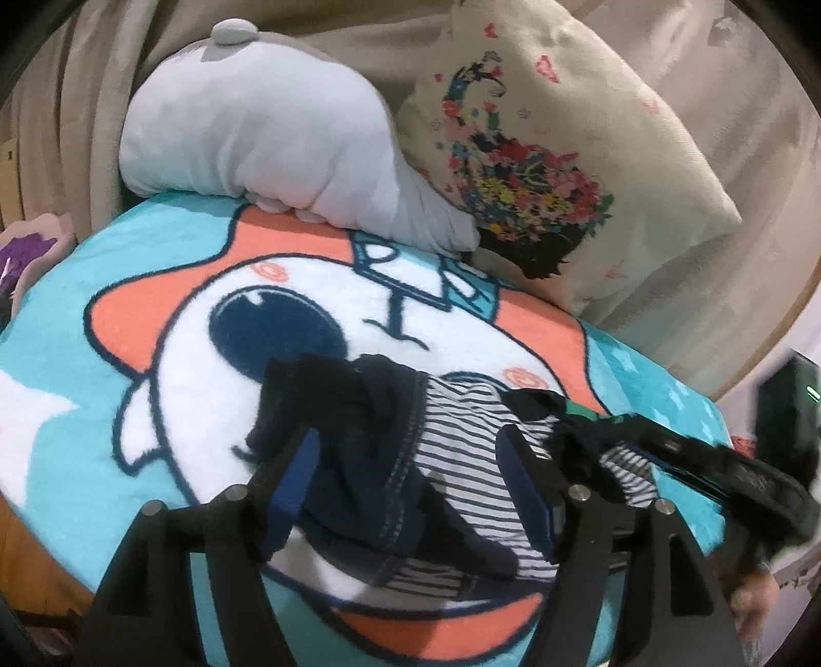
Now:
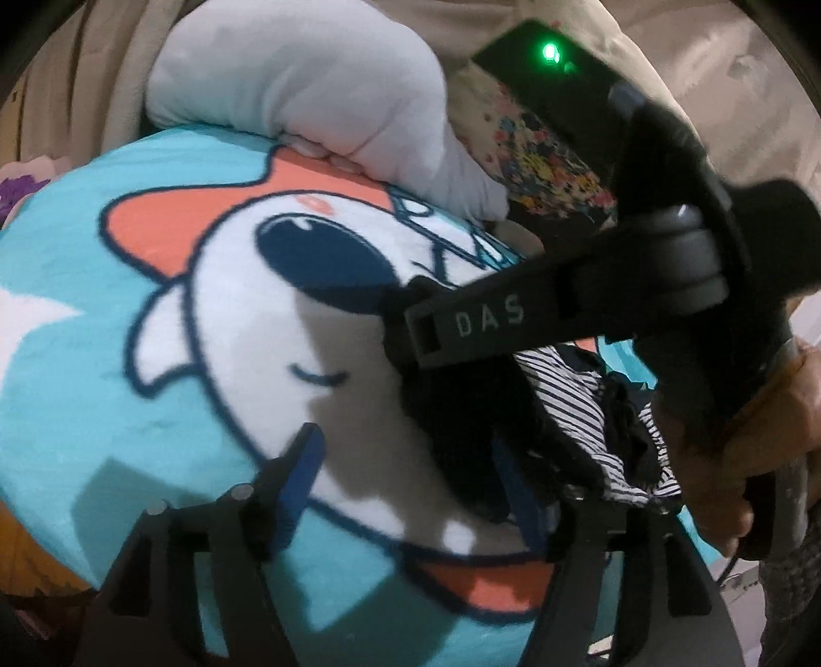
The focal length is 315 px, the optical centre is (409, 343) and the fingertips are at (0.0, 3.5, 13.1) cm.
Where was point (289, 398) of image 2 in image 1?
[233, 473]
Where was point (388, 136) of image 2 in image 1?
[336, 186]
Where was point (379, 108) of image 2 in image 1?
[320, 160]
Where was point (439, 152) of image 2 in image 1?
[393, 192]
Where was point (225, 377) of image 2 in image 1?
[184, 458]
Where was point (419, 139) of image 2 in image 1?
[368, 183]
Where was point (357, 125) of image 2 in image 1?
[306, 179]
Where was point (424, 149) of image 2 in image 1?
[375, 193]
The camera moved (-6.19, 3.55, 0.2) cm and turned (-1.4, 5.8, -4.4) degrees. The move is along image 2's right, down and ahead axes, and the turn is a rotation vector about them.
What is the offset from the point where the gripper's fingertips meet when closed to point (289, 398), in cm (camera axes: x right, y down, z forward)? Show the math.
In image 1: (233, 473)
Lens distortion: too large to triangulate
Depth ≈ 12.8 cm
Right of the camera ≈ -5.2 cm
Down from the camera ≈ 2.4 cm
Offset = (right, down, depth) - fingertips = (-5.2, 2.4, 12.8) - (0.0, 3.5, 13.1) = (-5.2, -1.1, -0.3) cm
Is that point where the fingertips would close? no
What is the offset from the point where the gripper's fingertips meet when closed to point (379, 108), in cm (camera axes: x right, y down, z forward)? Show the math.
In image 1: (320, 160)
Lens distortion: too large to triangulate
Depth ≈ 22.2 cm
Right of the camera ≈ -2.6 cm
Down from the camera ≈ -21.0 cm
Offset = (right, down, depth) - fingertips = (-2.6, -21.0, 22.2) - (0.0, 3.5, 13.1) = (-2.6, -24.5, 9.1) cm
Is that point where the fingertips would close? no
